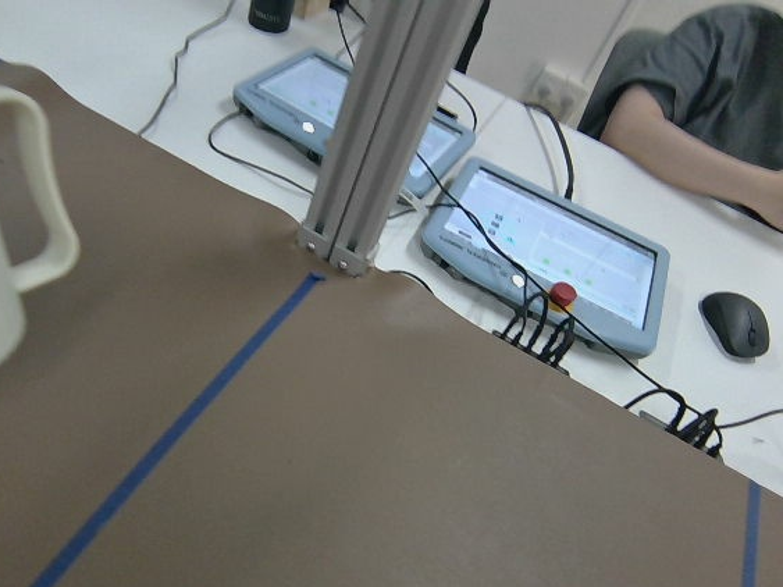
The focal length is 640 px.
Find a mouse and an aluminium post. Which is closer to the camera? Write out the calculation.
Mouse: pixel (733, 323), depth: about 81.1 cm
Aluminium post: pixel (373, 139), depth: about 47.2 cm
Compare the depths: 47.2 < 81.1
Answer: aluminium post
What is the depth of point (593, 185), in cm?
100.2
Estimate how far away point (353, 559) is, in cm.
39.8
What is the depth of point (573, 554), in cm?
44.1
